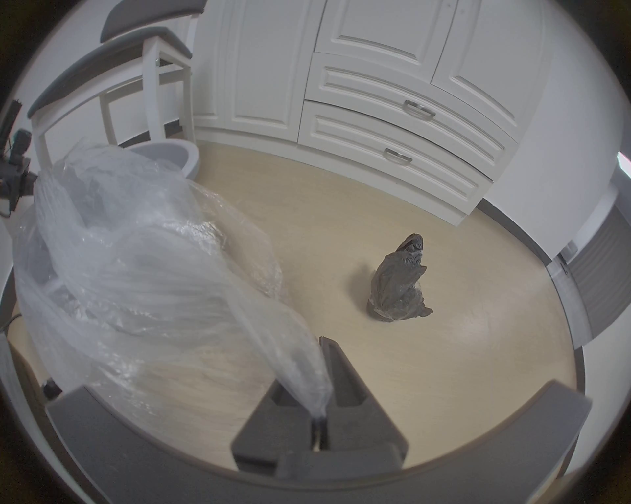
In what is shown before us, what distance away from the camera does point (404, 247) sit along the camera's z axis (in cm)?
23.7

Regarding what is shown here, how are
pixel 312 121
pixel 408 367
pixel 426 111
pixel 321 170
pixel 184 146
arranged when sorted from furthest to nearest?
pixel 321 170
pixel 312 121
pixel 426 111
pixel 408 367
pixel 184 146

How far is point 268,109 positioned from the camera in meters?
0.56

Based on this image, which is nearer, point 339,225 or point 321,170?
point 339,225

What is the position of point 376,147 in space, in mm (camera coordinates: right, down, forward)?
(225, -392, 554)

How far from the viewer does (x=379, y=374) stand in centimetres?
24.5

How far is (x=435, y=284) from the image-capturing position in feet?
1.31

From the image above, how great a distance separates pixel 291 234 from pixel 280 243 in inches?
1.58

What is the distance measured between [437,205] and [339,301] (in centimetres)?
62.5

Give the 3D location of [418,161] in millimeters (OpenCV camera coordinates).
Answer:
(379, -338, 529)

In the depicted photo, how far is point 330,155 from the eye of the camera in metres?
0.65

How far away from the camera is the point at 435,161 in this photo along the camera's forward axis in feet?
1.65

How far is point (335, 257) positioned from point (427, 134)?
1.759 feet

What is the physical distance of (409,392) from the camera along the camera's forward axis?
0.746 feet

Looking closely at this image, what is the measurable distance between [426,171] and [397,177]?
0.11 metres

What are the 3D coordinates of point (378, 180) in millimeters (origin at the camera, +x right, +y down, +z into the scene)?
(259, -296, 653)

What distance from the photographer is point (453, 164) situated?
0.48 m

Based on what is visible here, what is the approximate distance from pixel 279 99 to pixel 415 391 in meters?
0.96

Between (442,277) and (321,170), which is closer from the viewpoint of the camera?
(442,277)

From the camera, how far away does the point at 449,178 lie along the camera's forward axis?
520 millimetres

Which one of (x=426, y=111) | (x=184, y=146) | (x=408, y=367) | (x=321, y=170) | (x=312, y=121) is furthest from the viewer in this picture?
(x=321, y=170)

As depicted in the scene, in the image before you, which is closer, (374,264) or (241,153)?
(374,264)

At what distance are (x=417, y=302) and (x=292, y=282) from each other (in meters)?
0.23
